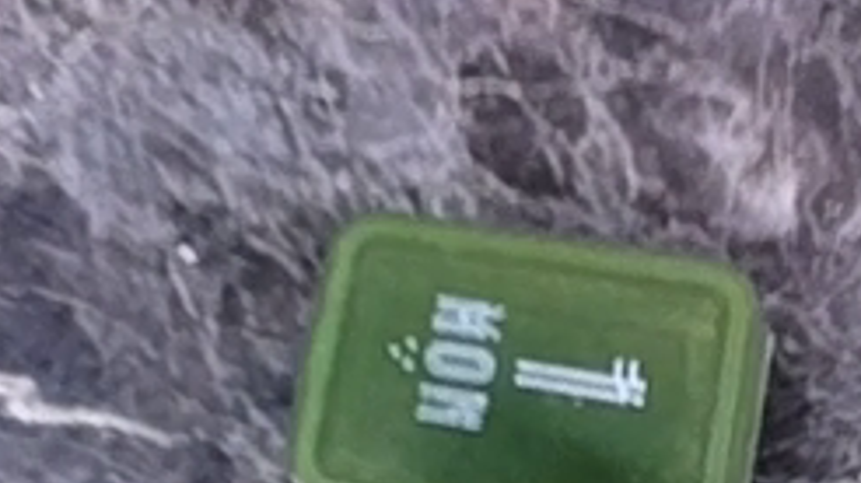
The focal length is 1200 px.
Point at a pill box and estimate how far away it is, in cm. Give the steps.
Position in the image: (547, 397)
Opposite edges: (311, 354), (756, 429)
Span in pixels = sqrt((756 - 311)^2 + (429 - 354)^2) = 451 px
Real span ≈ 4.1 cm
Distance from the camera = focal length * real span / span in pixels = 1200 * 4.1 / 451 = 10.9 cm
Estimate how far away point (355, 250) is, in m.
0.110
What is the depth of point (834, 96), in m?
0.128
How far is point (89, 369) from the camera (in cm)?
14.0
